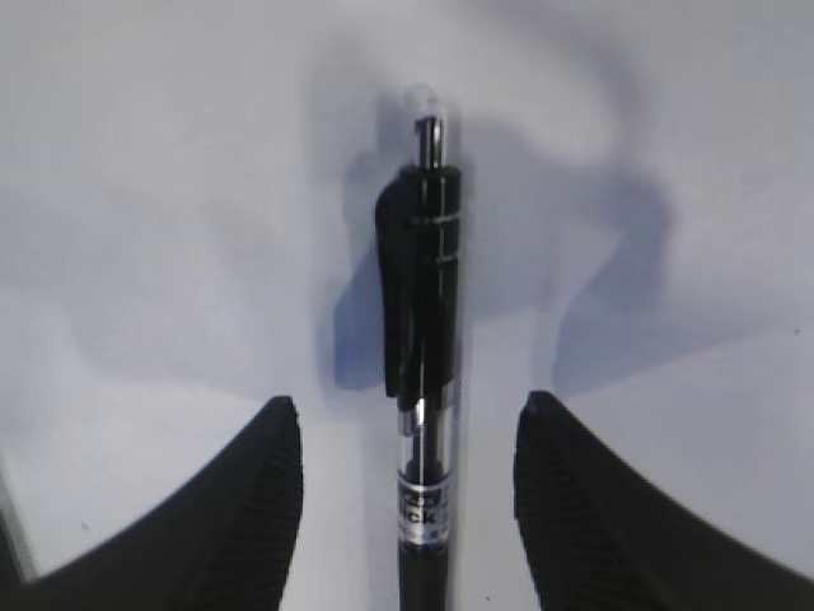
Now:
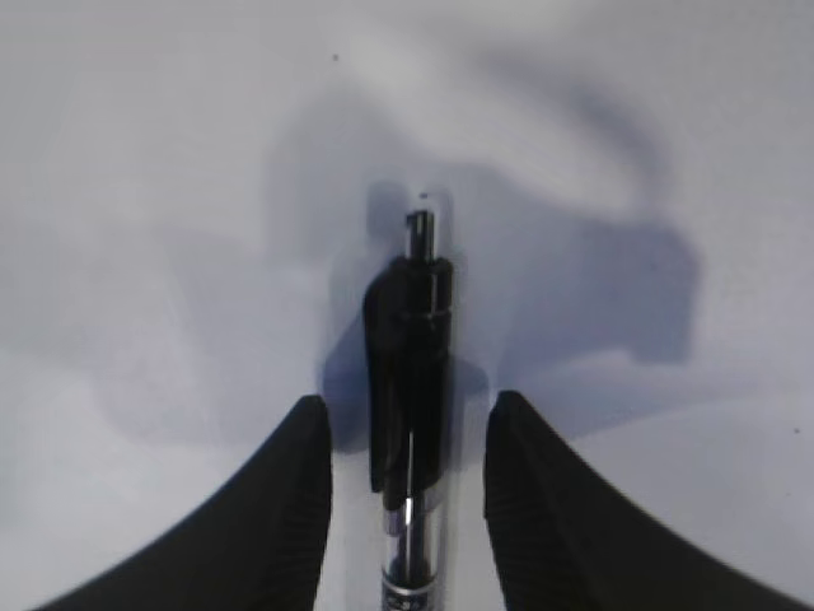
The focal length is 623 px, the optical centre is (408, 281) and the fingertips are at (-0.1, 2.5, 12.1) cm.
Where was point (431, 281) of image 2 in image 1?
[440, 187]
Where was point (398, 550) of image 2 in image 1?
[413, 450]
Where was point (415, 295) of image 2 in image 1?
[425, 202]
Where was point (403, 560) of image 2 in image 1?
[417, 459]
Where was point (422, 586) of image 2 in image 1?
[436, 483]
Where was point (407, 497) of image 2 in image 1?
[420, 398]
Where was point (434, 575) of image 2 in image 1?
[447, 474]
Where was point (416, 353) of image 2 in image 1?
[426, 256]
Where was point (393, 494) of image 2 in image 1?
[407, 397]
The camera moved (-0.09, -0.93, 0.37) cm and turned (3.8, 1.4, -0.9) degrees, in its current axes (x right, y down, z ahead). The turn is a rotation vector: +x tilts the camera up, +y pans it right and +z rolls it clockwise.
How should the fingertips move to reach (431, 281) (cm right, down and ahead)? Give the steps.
Match in image 1: (440, 187)
Lens distortion: small
With the camera's turn undone = (440, 187) rotated by (-3.8, -1.4, 0.9) degrees = (426, 229)
Disparity in y = 229 - 281 = -52 px
Pixels from centre = 229 - 281 = -52 px
Depth = (focal length * move down - pixels from centre * move ahead) / disparity = (623 * (-0.93) - (-52) * 0.37) / (-52) = (-579.39 - (-19.24)) / (-52) = -560.15 / (-52) = 10.8 cm
Right of the camera = (x - centre x) * depth / focal length = (431 - 408) * 10.8 / 623 = 0.4 cm
Down from the camera = (y - centre y) * depth / focal length = (281 - 281) * 10.8 / 623 = 0.0 cm
Offset = (right, down, depth) - fingertips = (0.4, 0.0, 10.8) - (-0.1, 2.5, 12.1) = (0.5, -2.5, -1.3) cm
Would closing now pinch that exact spot? no
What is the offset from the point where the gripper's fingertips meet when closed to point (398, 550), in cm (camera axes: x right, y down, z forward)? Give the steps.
Match in image 1: (413, 450)
Lens distortion: small
With the camera's turn undone = (413, 450) rotated by (-3.8, -1.4, 0.9) degrees = (395, 495)
Disparity in y = 495 - 550 = -55 px
Pixels from centre = 495 - 281 = 214 px
Depth = (focal length * move down - pixels from centre * move ahead) / disparity = (623 * (-0.93) - 214 * 0.37) / (-55) = (-579.39 - 79.18) / (-55) = -658.57 / (-55) = 12.0 cm
Right of the camera = (x - centre x) * depth / focal length = (398 - 408) * 12.0 / 623 = -0.2 cm
Down from the camera = (y - centre y) * depth / focal length = (550 - 281) * 12.0 / 623 = 5.2 cm
Offset = (right, down, depth) - fingertips = (-0.2, 5.2, 12.0) - (-0.1, 2.5, 12.1) = (-0.1, 2.7, -0.1) cm
Would closing now pinch that exact spot? no
